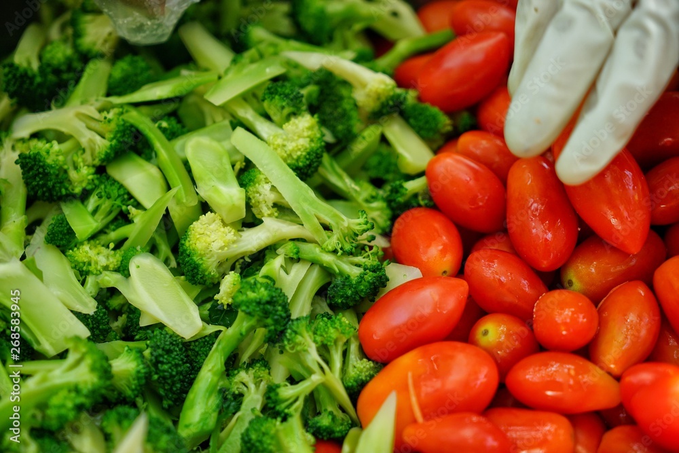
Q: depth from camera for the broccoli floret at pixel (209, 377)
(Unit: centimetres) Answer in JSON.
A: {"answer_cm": 32.4}
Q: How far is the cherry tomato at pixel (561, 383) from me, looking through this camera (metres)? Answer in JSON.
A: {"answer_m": 0.306}
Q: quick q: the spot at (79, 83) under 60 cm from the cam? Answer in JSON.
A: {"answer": true}
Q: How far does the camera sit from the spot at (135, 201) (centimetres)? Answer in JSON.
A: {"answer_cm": 36.6}
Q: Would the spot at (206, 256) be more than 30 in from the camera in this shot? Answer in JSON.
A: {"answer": false}
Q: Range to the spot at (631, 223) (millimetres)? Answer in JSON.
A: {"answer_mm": 322}
